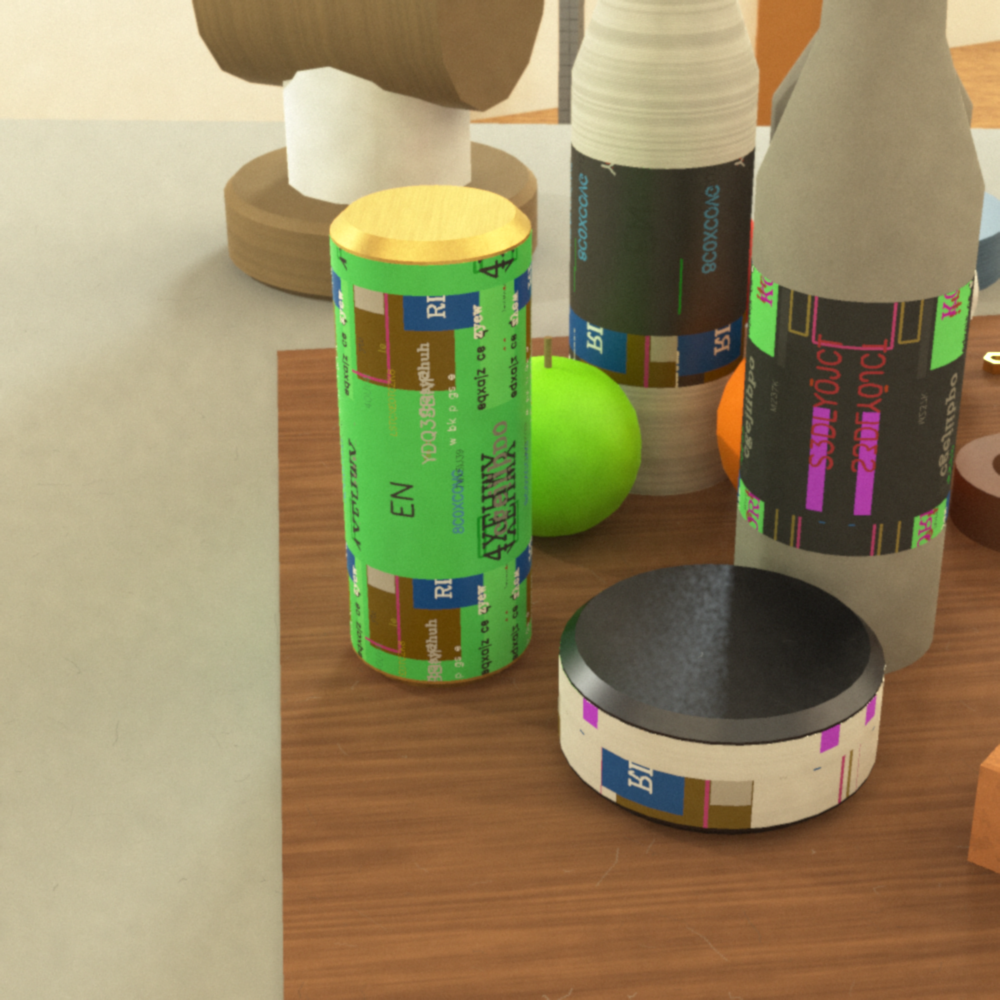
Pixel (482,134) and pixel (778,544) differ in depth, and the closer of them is pixel (778,544).
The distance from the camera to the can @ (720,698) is 464 mm.
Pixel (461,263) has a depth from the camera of 470 mm.
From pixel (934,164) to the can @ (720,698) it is 145 mm.
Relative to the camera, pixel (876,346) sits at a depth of 488 mm.
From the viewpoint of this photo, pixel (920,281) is 481 mm away.
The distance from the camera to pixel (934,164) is 472 mm.
